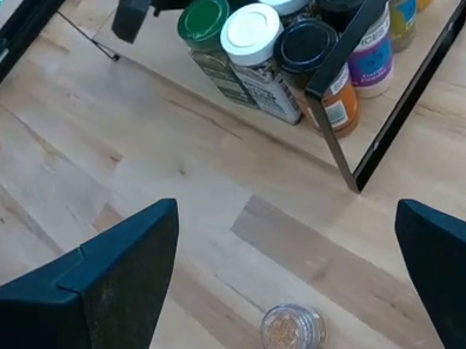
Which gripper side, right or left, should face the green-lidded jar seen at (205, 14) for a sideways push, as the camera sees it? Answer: left
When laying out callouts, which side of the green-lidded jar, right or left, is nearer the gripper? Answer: right
